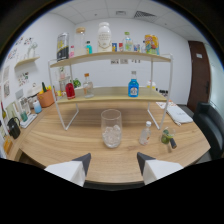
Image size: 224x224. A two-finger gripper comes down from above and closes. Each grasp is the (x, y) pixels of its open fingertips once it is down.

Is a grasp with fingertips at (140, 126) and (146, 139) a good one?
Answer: No

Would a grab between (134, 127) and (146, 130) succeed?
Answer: No

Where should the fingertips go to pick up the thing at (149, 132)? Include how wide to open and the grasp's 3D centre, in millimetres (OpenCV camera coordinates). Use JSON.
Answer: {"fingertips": [[140, 129], [152, 131]], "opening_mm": 44, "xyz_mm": [123, 63, 288]}

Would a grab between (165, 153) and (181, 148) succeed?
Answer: No

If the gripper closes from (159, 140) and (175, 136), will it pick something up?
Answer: Yes

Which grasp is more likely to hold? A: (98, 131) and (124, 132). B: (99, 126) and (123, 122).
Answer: B

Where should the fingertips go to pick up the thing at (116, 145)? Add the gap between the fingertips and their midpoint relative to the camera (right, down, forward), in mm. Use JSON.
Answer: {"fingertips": [[99, 129], [125, 121]], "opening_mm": 87, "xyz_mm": [2, 39, 266]}

